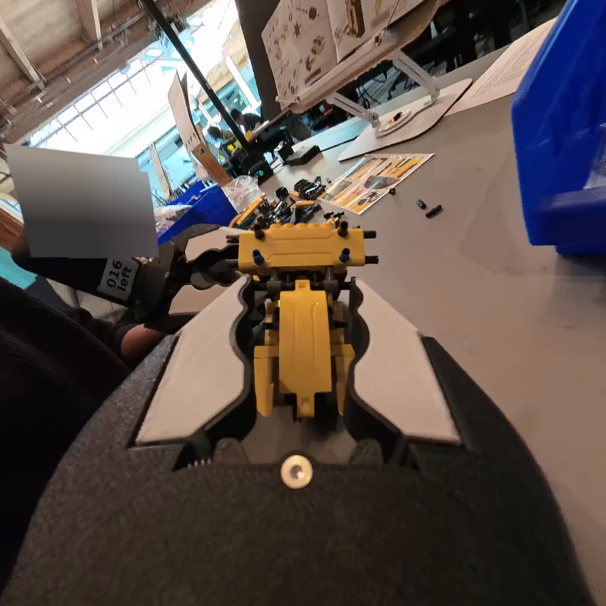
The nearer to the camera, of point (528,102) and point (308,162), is point (528,102).
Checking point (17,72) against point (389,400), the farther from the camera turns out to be point (17,72).
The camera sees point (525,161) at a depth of 13.3 cm.
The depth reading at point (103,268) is 22.0 cm.
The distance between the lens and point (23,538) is 18.9 cm.
